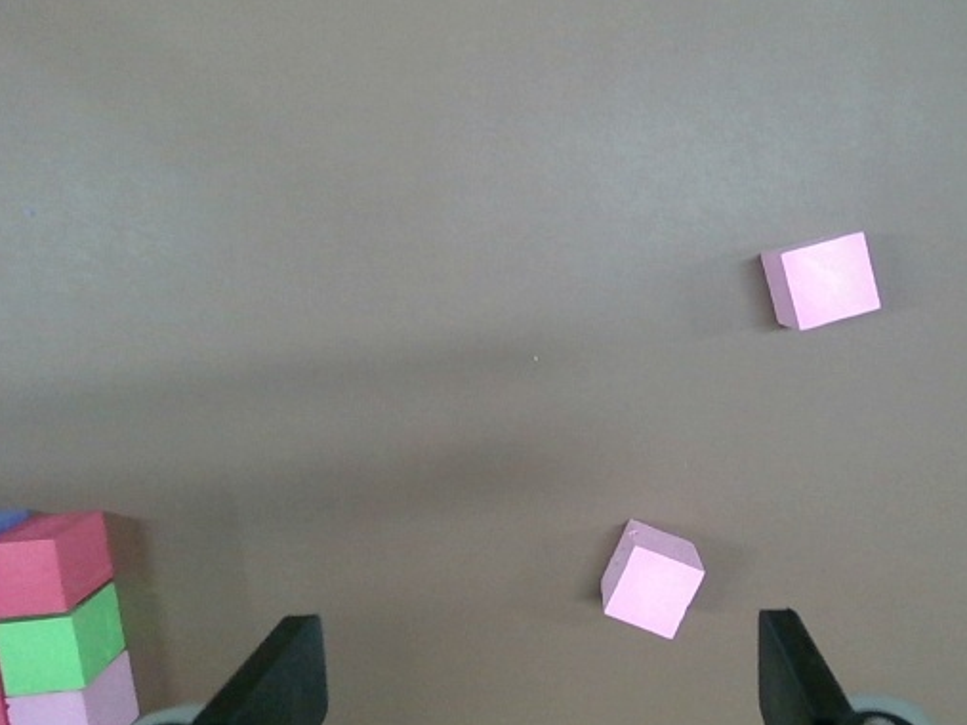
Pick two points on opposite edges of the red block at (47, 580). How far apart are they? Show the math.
Real span ≈ 7.8 cm
Endpoints: (37, 518), (53, 614)
Apparent span = √((53 − 37)² + (614 − 518)²) = 97 px
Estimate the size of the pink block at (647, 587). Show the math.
Real span ≈ 7.7 cm
Endpoints: (631, 623), (672, 535)
Apparent span = √((672 − 631)² + (623 − 535)²) = 97 px
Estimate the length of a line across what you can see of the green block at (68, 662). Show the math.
Real span ≈ 5.9 cm
Endpoints: (52, 617), (77, 687)
Apparent span = √((77 − 52)² + (687 − 617)²) = 74 px
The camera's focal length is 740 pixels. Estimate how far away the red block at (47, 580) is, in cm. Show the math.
Distance from the camera = focal length × real span ÷ apparent span = 740 × 7.8 ÷ 97 = 59.5 cm
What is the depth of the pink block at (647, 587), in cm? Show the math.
Distance from the camera = focal length × real span ÷ apparent span = 740 × 7.7 ÷ 97 = 58.7 cm
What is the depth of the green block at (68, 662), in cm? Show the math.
Distance from the camera = focal length × real span ÷ apparent span = 740 × 5.9 ÷ 74 = 59.0 cm
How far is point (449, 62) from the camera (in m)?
0.571
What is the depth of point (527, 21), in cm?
56.8
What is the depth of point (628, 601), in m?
0.571
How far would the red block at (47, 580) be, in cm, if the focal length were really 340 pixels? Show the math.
Distance from the camera = focal length × real span ÷ apparent span = 340 × 7.8 ÷ 97 = 27.3 cm
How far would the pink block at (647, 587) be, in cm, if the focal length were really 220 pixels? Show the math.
Distance from the camera = focal length × real span ÷ apparent span = 220 × 7.7 ÷ 97 = 17.5 cm
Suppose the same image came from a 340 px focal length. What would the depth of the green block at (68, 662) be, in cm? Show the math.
Distance from the camera = focal length × real span ÷ apparent span = 340 × 5.9 ÷ 74 = 27.1 cm
